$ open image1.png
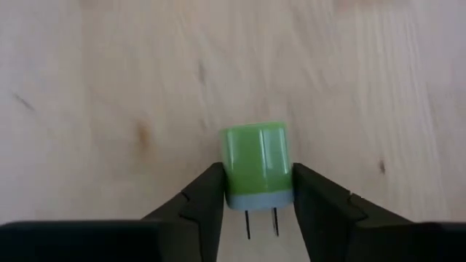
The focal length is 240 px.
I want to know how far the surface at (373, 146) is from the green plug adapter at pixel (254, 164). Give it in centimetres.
7.8 centimetres

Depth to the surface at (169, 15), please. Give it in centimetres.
13.2 centimetres

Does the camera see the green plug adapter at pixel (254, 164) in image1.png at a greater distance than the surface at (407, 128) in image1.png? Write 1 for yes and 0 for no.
0

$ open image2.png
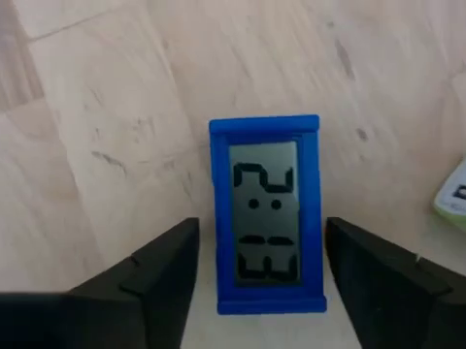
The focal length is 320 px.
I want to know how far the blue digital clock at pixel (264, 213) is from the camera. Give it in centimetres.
9.7 centimetres

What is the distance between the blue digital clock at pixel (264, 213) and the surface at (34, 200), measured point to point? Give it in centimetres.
8.6 centimetres

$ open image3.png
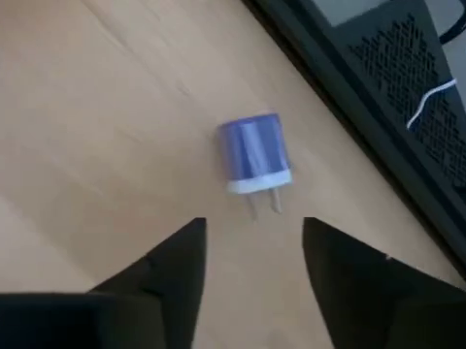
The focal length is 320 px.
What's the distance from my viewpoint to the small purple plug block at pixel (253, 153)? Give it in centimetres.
15.0 centimetres

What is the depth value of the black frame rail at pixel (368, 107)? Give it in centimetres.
17.8 centimetres

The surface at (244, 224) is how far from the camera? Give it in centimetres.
18.0 centimetres

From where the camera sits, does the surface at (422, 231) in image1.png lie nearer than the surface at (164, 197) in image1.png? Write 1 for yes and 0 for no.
1

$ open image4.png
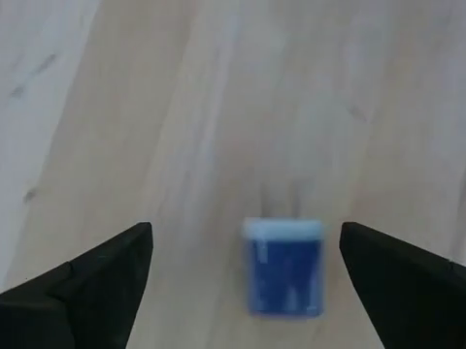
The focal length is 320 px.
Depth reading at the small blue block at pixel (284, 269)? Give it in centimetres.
10.9 centimetres

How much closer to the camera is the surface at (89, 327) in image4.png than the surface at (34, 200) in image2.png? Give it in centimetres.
5.2 centimetres

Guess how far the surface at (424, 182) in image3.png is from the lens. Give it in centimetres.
19.0 centimetres

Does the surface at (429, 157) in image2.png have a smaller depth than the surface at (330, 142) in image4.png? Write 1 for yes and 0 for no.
1

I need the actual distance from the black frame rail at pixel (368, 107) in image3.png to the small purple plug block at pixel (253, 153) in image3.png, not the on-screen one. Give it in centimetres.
7.7 centimetres

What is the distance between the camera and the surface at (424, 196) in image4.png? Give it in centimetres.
14.3 centimetres

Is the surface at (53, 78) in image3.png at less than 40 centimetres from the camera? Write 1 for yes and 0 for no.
1

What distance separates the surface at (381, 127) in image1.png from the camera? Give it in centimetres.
13.4 centimetres

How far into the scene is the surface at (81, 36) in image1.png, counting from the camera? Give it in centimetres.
12.8 centimetres

